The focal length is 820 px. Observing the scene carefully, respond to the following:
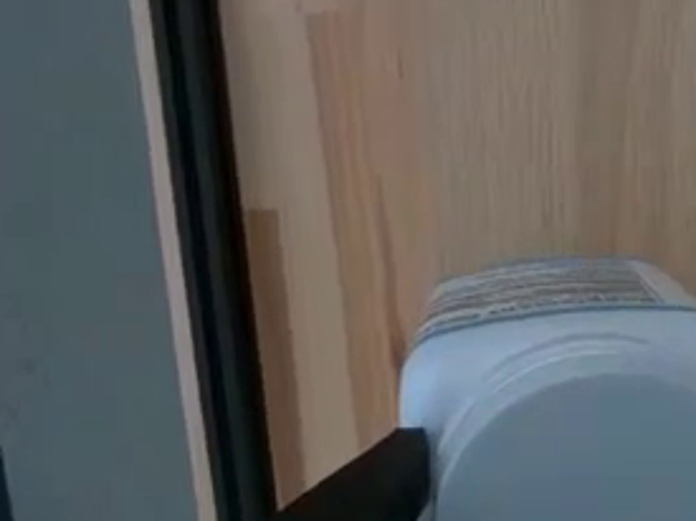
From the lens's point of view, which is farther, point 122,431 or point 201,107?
point 122,431

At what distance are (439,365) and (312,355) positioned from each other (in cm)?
25.4

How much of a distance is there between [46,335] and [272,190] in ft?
3.211

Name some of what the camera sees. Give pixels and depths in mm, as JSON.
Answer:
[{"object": "white medicine bottle", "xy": [583, 504], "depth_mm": 84}]

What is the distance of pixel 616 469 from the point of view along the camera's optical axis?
8.4 cm

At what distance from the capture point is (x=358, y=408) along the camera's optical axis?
35.1 centimetres

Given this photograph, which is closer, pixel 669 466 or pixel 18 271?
pixel 669 466

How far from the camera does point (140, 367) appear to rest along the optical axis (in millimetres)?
1195

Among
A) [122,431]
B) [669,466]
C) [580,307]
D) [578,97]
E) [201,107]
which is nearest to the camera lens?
[669,466]

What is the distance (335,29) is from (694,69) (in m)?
0.203

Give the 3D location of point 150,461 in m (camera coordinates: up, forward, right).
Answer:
(-0.280, 1.193, -0.265)

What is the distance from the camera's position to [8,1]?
4.219 ft

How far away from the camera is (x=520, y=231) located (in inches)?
6.74

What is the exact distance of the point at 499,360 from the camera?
10.0 centimetres

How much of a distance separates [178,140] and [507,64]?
20.0cm

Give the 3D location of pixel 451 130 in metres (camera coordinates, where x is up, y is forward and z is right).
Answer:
(0.027, 0.175, 0.022)

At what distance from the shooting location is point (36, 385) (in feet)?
4.120

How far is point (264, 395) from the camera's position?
36.5cm
